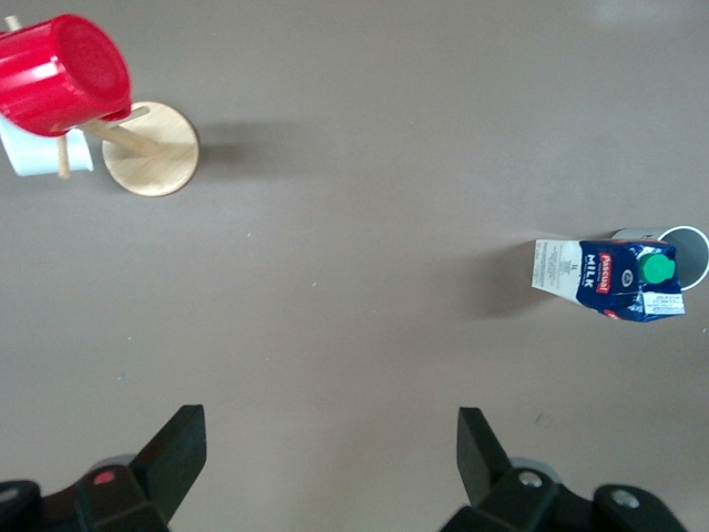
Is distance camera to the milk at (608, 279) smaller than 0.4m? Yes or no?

No.

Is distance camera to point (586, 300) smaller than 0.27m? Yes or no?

No.

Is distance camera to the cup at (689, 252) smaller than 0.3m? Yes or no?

No.

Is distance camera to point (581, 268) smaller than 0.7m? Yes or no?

Yes.

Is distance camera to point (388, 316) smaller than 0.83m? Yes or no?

Yes.

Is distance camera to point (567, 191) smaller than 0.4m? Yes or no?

No.

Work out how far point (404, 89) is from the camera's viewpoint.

0.596m.

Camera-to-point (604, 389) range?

0.659m.

